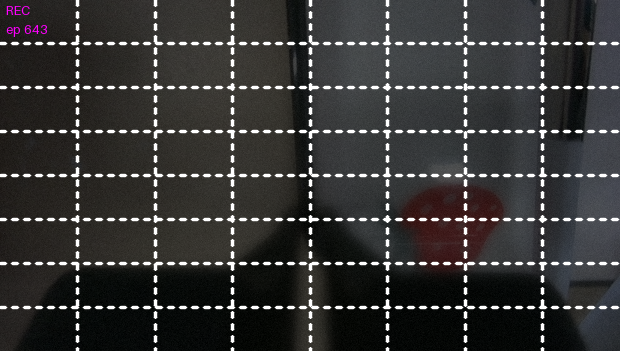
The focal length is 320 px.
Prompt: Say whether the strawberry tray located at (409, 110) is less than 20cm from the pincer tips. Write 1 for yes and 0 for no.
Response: 1

